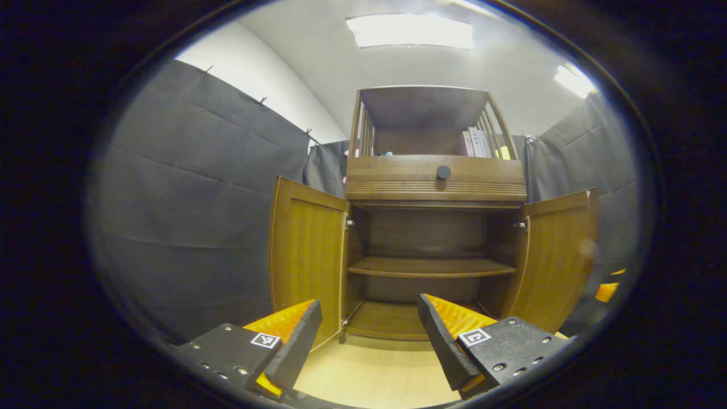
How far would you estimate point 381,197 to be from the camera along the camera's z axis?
393 mm

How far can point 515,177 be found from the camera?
1.099 feet

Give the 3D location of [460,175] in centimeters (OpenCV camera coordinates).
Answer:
(22.2, -8.1, 36.5)

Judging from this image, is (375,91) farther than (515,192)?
Yes

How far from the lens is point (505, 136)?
39.8 cm

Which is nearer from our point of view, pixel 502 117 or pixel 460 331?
pixel 460 331

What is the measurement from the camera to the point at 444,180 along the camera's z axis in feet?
1.221

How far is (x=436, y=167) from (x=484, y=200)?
0.145 m

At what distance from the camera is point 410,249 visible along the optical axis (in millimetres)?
670

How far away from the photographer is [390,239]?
0.684m

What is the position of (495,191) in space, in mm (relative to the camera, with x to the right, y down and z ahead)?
(312, -43, 343)

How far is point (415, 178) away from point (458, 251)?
18.39 inches

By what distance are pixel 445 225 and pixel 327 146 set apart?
1280 mm

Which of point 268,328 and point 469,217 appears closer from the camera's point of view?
point 268,328

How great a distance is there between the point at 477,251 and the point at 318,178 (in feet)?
4.214

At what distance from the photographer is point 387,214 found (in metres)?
0.697

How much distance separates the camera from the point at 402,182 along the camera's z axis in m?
0.389

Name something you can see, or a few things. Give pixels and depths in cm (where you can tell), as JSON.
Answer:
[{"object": "brown wooden shoe cabinet", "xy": [434, 182], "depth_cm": 37.5}, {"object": "bare inner shelves", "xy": [431, 266]}, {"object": "top shelf", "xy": [424, 144]}]
